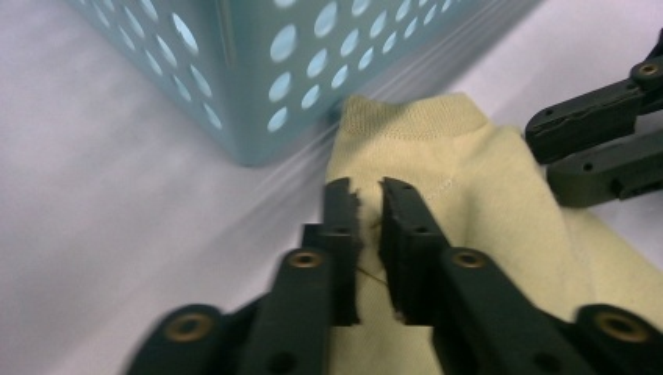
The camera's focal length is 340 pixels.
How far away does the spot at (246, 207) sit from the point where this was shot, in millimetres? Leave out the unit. 118
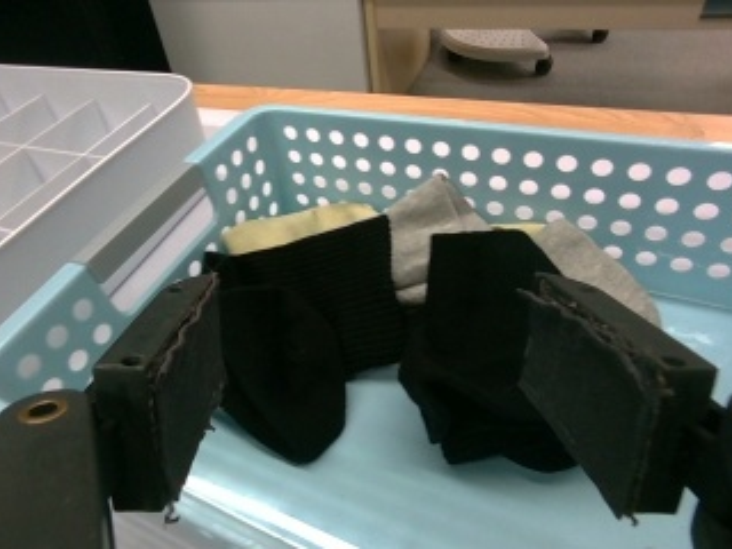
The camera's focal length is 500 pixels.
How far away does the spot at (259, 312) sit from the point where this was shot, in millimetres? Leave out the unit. 210
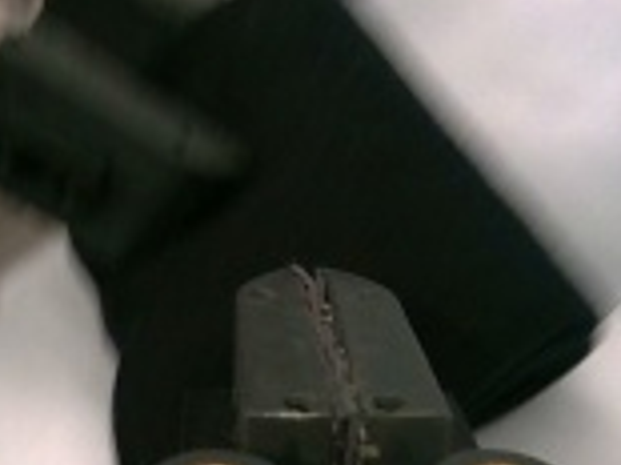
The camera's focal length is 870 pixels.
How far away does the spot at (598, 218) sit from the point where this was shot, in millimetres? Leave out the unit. 166
